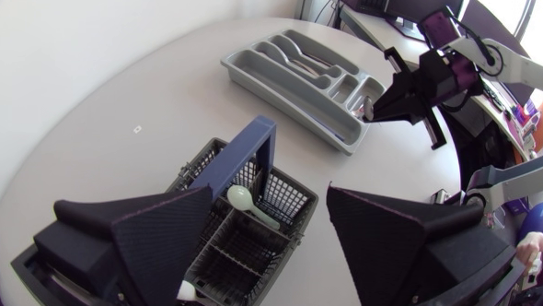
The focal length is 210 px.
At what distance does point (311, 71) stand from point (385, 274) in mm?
544

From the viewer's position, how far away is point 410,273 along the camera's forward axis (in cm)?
4.3

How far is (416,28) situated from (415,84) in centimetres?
139.9

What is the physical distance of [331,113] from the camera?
442mm

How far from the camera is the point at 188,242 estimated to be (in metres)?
0.079

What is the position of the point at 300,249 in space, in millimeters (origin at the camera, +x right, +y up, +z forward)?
(46, -154, 306)

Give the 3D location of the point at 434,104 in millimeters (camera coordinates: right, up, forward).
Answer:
(225, 61, 216)

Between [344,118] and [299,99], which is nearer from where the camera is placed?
[344,118]

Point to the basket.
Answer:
[224,241]

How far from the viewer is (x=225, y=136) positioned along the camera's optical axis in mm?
403

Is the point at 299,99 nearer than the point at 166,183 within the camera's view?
No

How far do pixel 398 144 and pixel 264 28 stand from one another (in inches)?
23.49

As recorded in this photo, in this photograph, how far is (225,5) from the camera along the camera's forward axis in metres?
0.666

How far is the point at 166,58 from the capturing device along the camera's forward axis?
1.733 ft

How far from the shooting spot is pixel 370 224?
0.067 meters

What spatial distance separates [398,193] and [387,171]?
0.173 feet

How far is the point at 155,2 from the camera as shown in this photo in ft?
1.434
